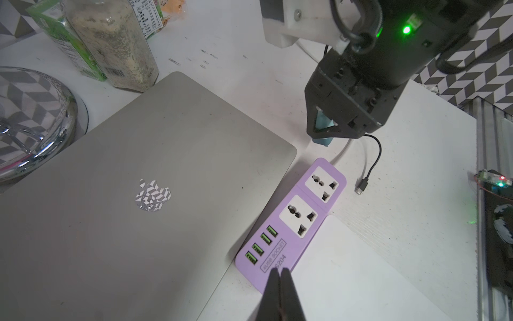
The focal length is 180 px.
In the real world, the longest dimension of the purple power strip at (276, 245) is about 15 cm.
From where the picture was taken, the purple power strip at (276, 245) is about 18 cm away.
